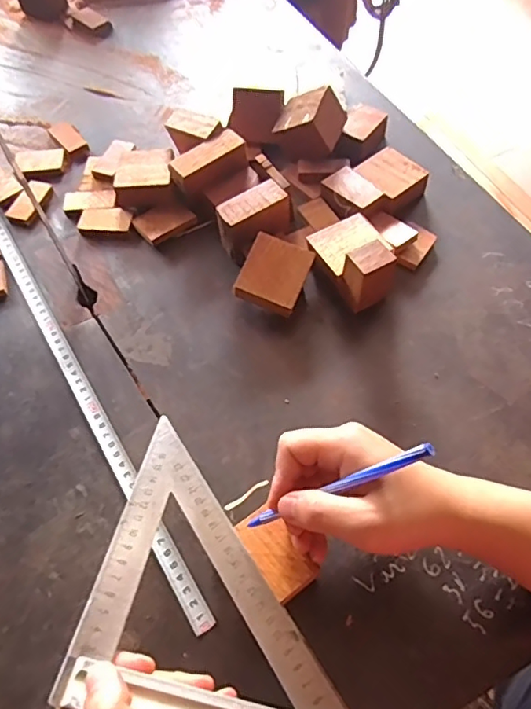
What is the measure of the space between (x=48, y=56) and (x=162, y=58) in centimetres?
16.2

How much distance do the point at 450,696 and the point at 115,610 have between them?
0.710 ft

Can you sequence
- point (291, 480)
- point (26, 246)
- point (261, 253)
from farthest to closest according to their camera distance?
1. point (26, 246)
2. point (261, 253)
3. point (291, 480)

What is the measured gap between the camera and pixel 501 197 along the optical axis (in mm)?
1557

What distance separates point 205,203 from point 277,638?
39.6 centimetres

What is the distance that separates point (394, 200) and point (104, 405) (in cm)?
34.0

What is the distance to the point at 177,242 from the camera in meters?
0.552

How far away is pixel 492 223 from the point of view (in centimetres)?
54.2

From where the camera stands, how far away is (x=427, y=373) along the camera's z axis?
17.96 inches

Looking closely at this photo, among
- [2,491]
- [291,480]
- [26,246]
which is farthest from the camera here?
[26,246]

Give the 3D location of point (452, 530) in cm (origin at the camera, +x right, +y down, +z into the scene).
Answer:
(11.0, 10.3, 31.5)

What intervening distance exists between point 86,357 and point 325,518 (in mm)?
277

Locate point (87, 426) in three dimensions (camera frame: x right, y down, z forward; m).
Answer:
(-0.148, 0.060, 0.447)

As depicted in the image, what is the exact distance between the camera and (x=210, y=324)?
0.494 m

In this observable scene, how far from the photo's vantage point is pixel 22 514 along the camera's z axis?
0.412 meters

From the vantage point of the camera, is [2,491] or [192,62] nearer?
[2,491]

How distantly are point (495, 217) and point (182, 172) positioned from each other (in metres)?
0.318

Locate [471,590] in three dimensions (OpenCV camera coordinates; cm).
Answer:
(14.2, 16.3, 37.1)

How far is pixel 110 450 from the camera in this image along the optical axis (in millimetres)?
436

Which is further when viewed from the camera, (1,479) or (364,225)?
(364,225)

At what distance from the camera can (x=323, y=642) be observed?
0.360m

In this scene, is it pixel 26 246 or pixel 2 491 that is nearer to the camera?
pixel 2 491

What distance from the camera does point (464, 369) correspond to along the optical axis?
45.6 cm
